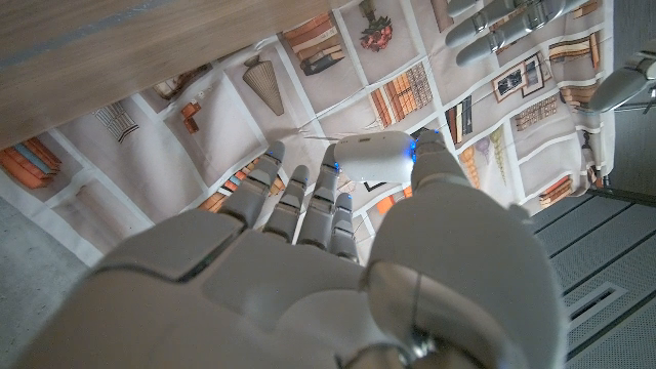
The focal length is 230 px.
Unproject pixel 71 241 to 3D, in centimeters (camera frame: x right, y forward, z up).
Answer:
(-65.2, 57.0, -11.3)

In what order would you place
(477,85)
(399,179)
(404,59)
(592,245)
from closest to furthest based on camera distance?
(399,179) → (404,59) → (477,85) → (592,245)

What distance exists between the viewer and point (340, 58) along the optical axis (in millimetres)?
596

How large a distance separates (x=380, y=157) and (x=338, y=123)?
1.717 feet

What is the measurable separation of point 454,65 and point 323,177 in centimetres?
70.8

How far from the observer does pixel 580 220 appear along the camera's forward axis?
5.188ft

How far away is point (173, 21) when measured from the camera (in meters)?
0.330

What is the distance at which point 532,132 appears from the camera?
2.585 feet

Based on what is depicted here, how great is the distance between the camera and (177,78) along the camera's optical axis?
1.761 ft

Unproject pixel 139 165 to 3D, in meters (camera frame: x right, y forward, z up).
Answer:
(-0.472, 0.560, 0.061)

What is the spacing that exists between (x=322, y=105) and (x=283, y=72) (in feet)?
0.396

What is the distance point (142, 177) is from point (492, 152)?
1.031 metres

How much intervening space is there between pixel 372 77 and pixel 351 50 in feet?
0.278

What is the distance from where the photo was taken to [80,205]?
55.1cm

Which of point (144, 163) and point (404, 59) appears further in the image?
point (404, 59)

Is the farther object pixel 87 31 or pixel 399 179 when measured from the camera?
pixel 87 31

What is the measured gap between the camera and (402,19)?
610 millimetres

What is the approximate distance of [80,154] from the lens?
514 mm

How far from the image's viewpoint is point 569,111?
2.676 feet

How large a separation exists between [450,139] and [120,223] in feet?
3.099

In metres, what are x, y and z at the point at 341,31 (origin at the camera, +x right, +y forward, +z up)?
(0.024, 0.583, 0.380)

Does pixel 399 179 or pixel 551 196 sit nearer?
pixel 399 179

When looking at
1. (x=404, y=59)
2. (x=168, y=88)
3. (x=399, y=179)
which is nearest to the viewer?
(x=399, y=179)
